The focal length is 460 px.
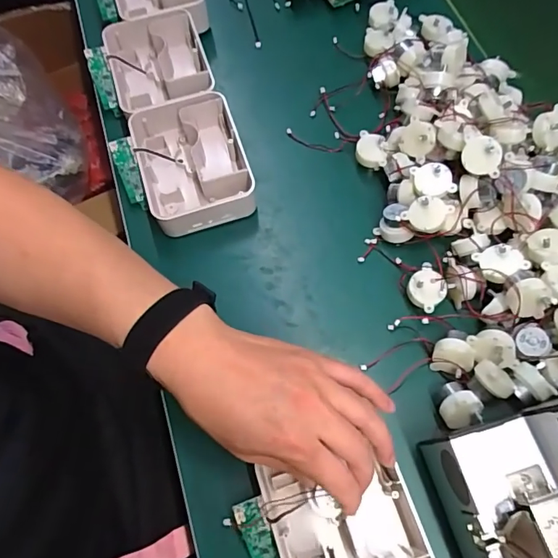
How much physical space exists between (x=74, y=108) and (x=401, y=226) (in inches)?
37.11

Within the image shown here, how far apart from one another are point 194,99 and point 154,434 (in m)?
0.351

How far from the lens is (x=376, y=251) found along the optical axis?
0.439 m

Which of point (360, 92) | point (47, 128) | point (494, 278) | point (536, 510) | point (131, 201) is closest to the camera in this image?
point (536, 510)

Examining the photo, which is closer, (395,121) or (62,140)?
(395,121)

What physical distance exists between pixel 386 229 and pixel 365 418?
0.190 metres

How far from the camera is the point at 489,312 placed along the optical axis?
1.266 ft

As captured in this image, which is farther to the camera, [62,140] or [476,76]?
[62,140]

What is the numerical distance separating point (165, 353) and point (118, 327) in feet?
0.123

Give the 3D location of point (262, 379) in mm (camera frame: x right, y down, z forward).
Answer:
(-10, 62, 283)

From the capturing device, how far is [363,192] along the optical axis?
18.63 inches

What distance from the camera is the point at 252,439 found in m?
0.275

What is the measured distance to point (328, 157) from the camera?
489mm

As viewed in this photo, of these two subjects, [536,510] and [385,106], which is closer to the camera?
[536,510]

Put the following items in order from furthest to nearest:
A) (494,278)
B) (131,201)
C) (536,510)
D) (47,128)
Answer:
(47,128) → (131,201) → (494,278) → (536,510)

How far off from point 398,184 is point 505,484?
26.7 centimetres

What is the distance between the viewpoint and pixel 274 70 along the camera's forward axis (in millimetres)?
540

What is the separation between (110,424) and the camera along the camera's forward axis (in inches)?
18.37

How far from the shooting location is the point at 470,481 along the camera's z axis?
0.295 meters

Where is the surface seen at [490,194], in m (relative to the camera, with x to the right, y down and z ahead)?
(0.188, -0.075, 0.410)

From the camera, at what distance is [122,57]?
1.675ft

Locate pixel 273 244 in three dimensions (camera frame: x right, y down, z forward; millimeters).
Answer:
(-5, -33, 447)

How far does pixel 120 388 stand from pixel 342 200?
1.001 feet
